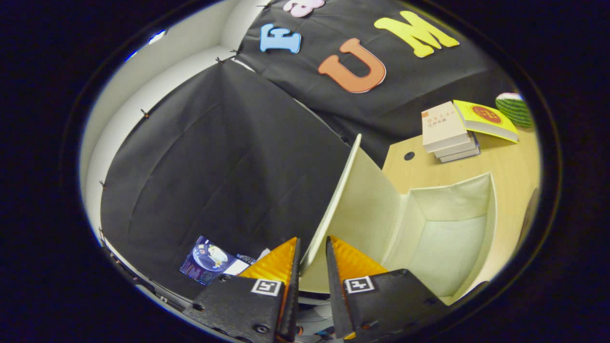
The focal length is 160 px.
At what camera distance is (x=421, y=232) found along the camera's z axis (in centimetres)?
30.3

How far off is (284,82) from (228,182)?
0.738 metres

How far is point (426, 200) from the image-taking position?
26.7 cm

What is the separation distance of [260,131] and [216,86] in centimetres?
48.1

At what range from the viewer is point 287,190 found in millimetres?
805

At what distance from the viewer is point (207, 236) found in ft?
2.078

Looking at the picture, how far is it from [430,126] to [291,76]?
31.06 inches

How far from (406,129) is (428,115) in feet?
0.786

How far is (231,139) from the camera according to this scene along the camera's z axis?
72.5 centimetres

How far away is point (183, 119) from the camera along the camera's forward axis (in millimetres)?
621

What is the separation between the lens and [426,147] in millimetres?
391

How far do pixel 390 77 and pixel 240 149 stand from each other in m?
0.847

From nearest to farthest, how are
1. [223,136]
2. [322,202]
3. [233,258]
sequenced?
1. [233,258]
2. [223,136]
3. [322,202]

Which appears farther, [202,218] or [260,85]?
[260,85]

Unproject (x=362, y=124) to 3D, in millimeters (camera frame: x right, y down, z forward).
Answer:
(330, -314, 820)

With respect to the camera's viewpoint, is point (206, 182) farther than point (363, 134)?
No

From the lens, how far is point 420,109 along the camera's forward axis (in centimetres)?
53.9

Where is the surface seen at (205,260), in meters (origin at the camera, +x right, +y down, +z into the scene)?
(-0.498, 0.499, 0.513)

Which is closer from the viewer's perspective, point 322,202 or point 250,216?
point 250,216

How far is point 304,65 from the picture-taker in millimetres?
662

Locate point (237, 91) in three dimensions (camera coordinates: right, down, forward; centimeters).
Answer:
(-40.6, -54.2, 73.7)

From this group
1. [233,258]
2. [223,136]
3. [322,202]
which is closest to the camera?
[233,258]

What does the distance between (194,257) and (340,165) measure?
3.297 feet
